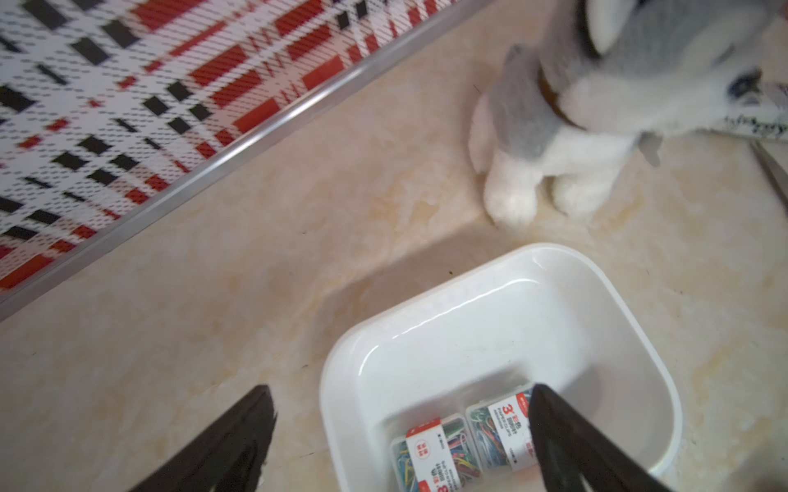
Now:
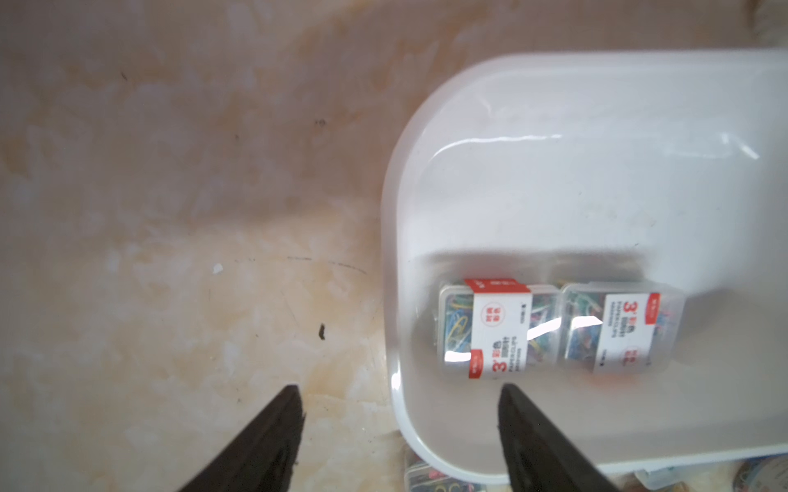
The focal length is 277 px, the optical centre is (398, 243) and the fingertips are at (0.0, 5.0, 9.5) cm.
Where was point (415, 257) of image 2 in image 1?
[373, 427]
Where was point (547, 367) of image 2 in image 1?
[483, 479]
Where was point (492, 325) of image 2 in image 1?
[425, 458]
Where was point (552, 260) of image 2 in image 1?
[461, 393]
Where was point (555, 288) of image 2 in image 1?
[460, 413]
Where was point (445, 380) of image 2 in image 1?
out of view
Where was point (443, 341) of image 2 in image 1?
[402, 483]
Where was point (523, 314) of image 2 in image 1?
[441, 441]
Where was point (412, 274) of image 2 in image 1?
[375, 439]
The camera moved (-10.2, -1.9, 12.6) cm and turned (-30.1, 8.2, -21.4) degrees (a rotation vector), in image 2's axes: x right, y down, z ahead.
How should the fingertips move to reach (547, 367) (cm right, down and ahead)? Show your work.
Same point in image 1: (483, 479)
Lens distortion: small
Without the rotation = (483, 479) rotated by (30.1, -8.2, 21.4) degrees = (381, 298)
Disparity in x = 381 − 547 = -166 px
Pixels from centre = 381 − 398 = -17 px
Depth = (focal length × move right − pixels from centre × move ahead) / disparity = (277 × (-10.2) − (-17) × 12.6) / (-166) = (-2825.4 − (-214.2)) / (-166) = -2611.2 / (-166) = 15.7 cm
Right of the camera ≈ 8.4 cm
Down from the camera ≈ 6.7 cm
Offset = (right, down, depth) − fingertips = (8.4, 6.7, 15.7) − (0.0, 5.0, 9.5) = (8.4, 1.7, 6.2) cm
Would closing now pinch that exact spot? no
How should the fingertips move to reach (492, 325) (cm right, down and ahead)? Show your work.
Same point in image 1: (425, 458)
Lens distortion: small
Without the rotation = (425, 458) rotated by (30.1, -8.2, 21.4) degrees = (343, 274)
Disparity in x = 343 − 492 = -149 px
Pixels from centre = 343 − 398 = -55 px
Depth = (focal length × move right − pixels from centre × move ahead) / disparity = (277 × (-10.2) − (-55) × 12.6) / (-149) = (-2825.4 − (-693)) / (-149) = -2132.4 / (-149) = 14.3 cm
Right of the camera ≈ 4.9 cm
Down from the camera ≈ 4.0 cm
Offset = (right, down, depth) − fingertips = (4.9, 4.0, 14.3) − (0.0, 5.0, 9.5) = (4.9, -1.0, 4.8) cm
Would closing now pinch that exact spot? no
